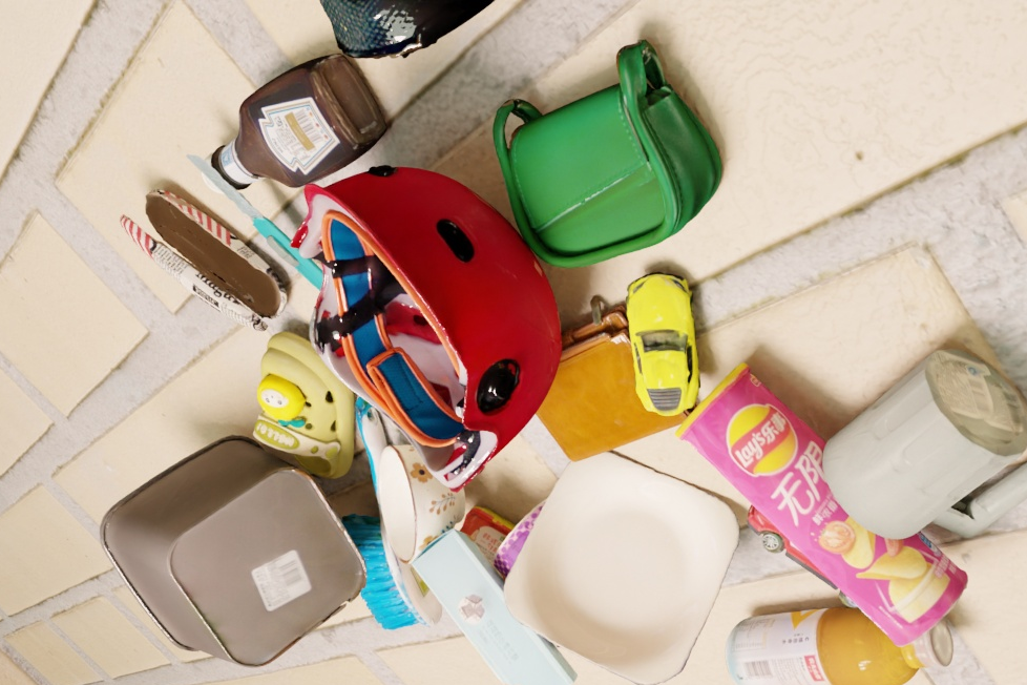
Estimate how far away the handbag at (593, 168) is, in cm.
61.6
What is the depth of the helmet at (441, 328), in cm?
68.8
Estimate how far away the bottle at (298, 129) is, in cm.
75.7
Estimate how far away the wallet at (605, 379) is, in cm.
75.7
